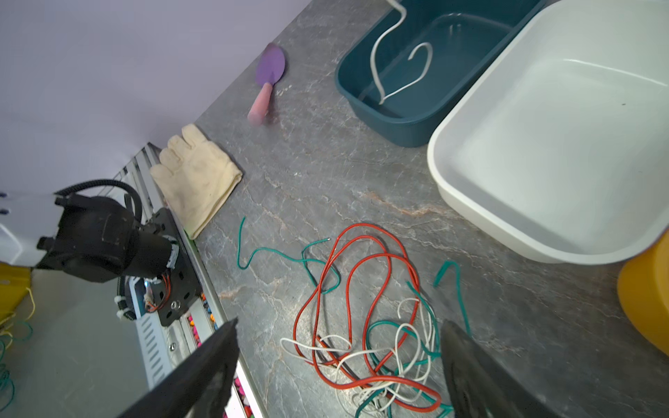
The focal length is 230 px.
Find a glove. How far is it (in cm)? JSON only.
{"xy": [197, 173], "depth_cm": 43.5}
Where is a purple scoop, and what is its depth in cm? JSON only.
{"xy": [269, 69], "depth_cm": 48.9}
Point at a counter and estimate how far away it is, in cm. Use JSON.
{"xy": [326, 163], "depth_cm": 35.2}
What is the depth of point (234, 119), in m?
0.481
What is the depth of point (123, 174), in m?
0.553
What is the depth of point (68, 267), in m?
0.261
